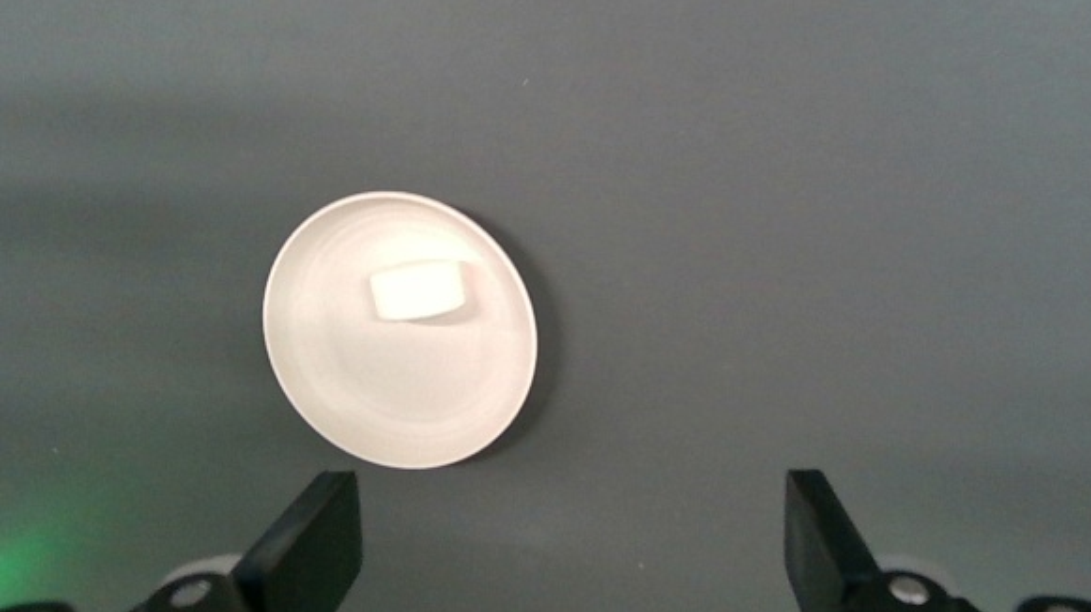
Please work out how wide the plate near <399, 312> is. Report lengths in mm. A rough figure will do. Leave out the unit.
Answer:
196
